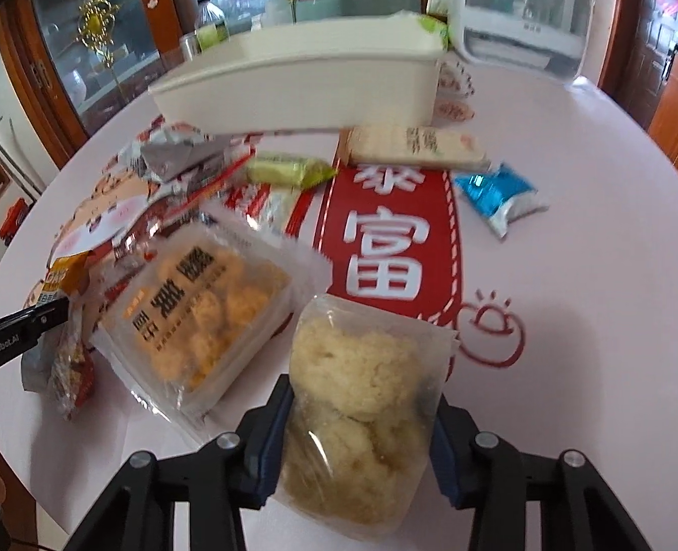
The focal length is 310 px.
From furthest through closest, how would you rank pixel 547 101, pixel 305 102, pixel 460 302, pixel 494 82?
pixel 494 82 > pixel 547 101 > pixel 305 102 > pixel 460 302

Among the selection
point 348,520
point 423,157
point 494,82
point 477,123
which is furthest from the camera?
point 494,82

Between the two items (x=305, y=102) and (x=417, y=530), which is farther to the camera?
(x=305, y=102)

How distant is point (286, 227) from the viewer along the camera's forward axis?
20.1cm

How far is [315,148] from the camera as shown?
26.8 cm

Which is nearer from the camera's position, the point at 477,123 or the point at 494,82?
the point at 477,123

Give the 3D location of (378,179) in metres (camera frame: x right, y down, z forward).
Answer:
(0.030, -0.075, 0.231)

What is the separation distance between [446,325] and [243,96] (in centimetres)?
27.3

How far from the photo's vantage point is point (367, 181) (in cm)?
23.1

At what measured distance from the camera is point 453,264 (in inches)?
7.05

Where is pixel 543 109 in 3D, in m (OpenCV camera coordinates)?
(0.274, -0.238, 0.311)

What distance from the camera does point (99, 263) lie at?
0.23 meters

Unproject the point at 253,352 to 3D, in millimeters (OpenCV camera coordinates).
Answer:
(-42, 37, 145)

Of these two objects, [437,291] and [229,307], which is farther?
[437,291]

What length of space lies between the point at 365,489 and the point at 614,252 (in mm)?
245

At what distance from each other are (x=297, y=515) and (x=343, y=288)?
12.5 centimetres

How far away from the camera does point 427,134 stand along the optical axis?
0.797 ft

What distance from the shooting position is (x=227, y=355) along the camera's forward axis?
132mm

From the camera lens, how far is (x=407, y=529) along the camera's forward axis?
10.2 cm

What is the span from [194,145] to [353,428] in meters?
0.28

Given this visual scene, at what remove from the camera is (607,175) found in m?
0.23

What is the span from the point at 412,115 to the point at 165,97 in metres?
0.26

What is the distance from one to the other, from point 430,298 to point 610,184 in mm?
260
